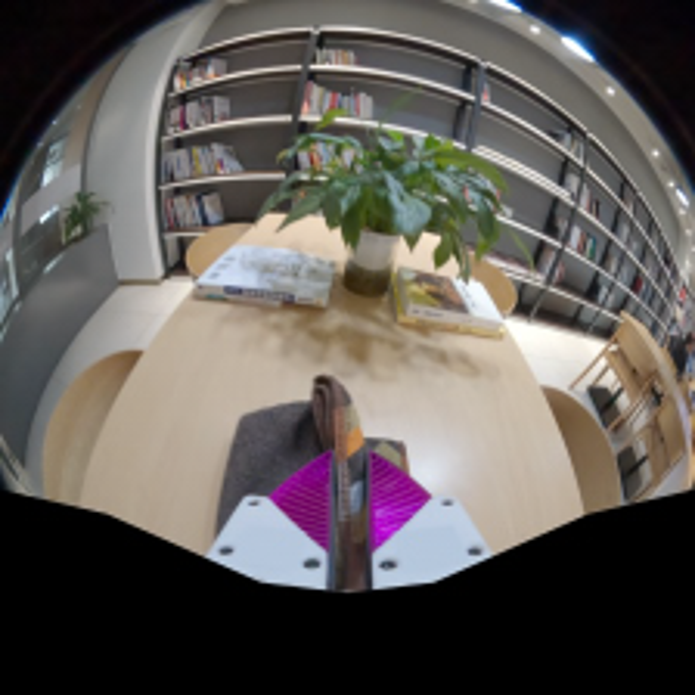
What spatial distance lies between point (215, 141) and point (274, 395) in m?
2.139

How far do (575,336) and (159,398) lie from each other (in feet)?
10.682

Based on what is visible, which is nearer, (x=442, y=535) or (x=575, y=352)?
(x=442, y=535)

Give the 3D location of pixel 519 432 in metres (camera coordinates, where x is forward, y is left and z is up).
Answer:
(0.326, -0.252, -0.127)

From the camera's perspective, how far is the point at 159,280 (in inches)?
71.48

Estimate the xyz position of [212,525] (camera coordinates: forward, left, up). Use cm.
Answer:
(19.6, 13.3, -17.6)

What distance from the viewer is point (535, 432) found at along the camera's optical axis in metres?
0.326

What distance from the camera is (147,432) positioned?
0.829 feet

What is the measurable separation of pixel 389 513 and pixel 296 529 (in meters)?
0.035

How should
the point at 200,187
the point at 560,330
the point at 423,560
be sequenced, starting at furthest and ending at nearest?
1. the point at 560,330
2. the point at 200,187
3. the point at 423,560

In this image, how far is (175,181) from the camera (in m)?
1.423

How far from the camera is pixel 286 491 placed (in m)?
0.104

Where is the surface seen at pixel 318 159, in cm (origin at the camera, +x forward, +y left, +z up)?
(146.0, 19.7, 122.1)

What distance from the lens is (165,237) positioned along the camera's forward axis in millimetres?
1722

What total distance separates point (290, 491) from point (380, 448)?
187 millimetres

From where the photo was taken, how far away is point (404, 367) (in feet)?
1.314

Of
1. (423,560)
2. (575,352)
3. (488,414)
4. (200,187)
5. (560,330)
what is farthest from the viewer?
(560,330)

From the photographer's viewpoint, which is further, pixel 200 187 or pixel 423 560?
pixel 200 187

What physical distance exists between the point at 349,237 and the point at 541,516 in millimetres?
468

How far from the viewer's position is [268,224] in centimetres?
82.6

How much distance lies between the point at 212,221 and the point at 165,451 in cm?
200.4

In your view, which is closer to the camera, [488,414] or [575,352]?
[488,414]

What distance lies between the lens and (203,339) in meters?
0.386
